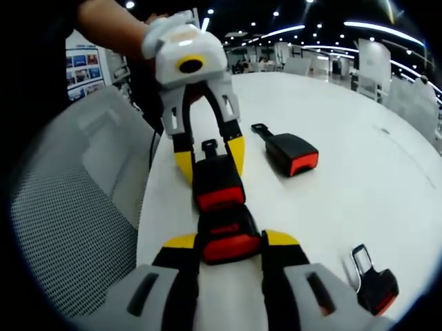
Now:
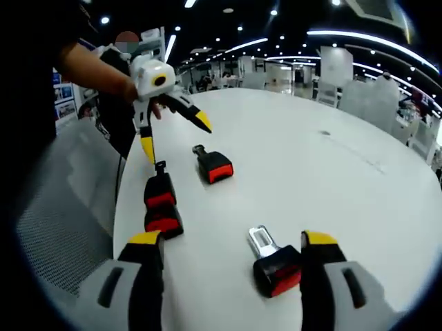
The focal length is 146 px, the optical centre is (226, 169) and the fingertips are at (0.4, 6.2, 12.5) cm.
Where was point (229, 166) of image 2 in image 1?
[315, 156]
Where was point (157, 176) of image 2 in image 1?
[208, 160]
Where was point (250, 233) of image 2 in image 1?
[351, 254]
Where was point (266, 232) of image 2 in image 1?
[367, 254]
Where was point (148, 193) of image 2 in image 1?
[200, 185]
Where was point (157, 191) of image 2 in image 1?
[216, 183]
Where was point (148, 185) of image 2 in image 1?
[199, 173]
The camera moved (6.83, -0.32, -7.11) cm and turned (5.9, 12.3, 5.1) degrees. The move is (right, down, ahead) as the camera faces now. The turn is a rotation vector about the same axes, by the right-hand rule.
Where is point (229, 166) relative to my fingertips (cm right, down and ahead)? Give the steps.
In image 1: (315, 156)
Lens distortion: too large to triangulate
Depth ~ 25.1 cm
Right of the camera = (x - centre x) * depth / focal length = (229 - 226) * 25.1 / 146 = 0.5 cm
Down from the camera = (y - centre y) * depth / focal length = (166 - 169) * 25.1 / 146 = -0.5 cm
From the fingertips = (right, down, depth) - fingertips = (0.5, -0.5, 25.1) - (0.4, 6.2, 12.5) = (0.1, -6.7, 12.6) cm
Between the fingers? no
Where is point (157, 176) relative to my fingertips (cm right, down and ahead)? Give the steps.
In image 1: (208, 160)
Lens distortion: too large to triangulate
Depth ~ 24.4 cm
Right of the camera ~ -12.4 cm
Down from the camera ~ 1.4 cm
From the fingertips = (right, down, depth) - fingertips = (-12.4, 1.4, 24.4) - (0.4, 6.2, 12.5) = (-12.8, -4.8, 11.9) cm
Between the fingers? no
